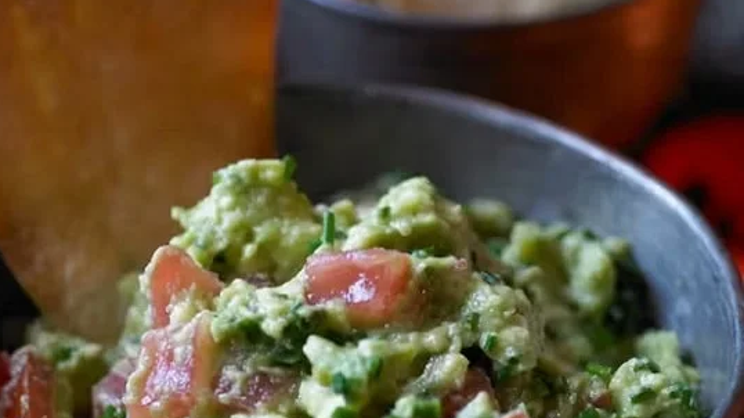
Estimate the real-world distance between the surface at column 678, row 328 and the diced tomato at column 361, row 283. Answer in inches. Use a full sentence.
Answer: The segment joining the surface at column 678, row 328 and the diced tomato at column 361, row 283 has a length of 2.7 inches.
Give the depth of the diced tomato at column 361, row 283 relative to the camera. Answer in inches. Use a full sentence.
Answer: From the viewpoint of this photo, the diced tomato at column 361, row 283 is 11.7 inches away.
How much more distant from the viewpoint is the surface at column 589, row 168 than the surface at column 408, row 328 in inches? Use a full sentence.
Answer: Behind the surface at column 408, row 328, at a greater camera distance, sits the surface at column 589, row 168, by 2.2 inches.
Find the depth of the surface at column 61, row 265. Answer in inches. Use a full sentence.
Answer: Measured from the camera, the surface at column 61, row 265 is 13.2 inches away.
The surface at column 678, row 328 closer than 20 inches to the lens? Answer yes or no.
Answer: Yes.
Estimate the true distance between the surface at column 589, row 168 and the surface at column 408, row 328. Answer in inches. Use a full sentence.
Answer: The vector from the surface at column 589, row 168 to the surface at column 408, row 328 has a length of 2.8 inches.
